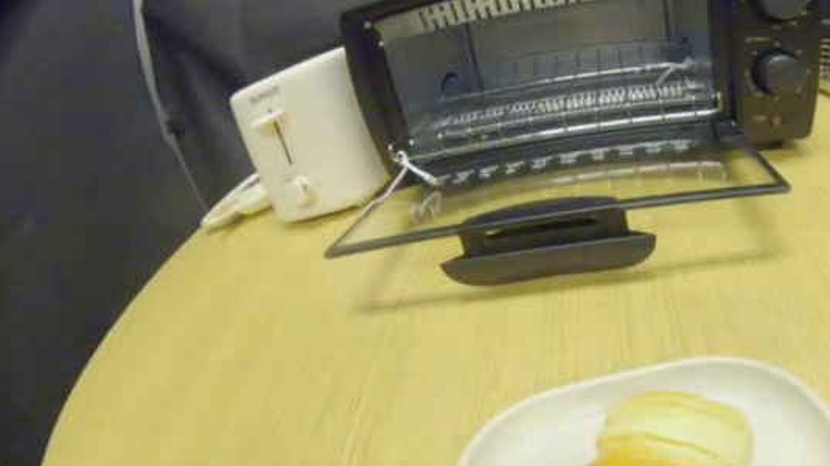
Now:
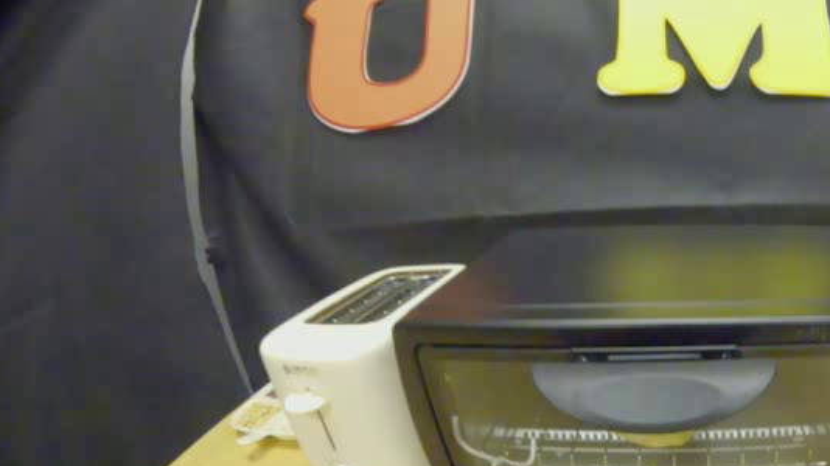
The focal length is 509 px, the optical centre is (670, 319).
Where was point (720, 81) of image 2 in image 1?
out of view
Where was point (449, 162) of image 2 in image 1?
out of view
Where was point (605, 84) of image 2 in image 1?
out of view
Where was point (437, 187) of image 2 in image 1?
hidden
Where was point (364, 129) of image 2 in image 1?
out of view
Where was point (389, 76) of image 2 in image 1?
out of view
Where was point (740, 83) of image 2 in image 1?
out of view
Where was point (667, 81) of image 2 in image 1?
out of view
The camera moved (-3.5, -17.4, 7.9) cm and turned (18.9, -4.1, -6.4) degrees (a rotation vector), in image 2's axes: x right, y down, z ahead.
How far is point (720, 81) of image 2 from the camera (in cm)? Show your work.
Match in image 1: out of view, so can't triangulate
Depth ≈ 59.6 cm
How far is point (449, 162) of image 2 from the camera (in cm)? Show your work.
Match in image 1: out of view, so can't triangulate
Depth ≈ 59.7 cm
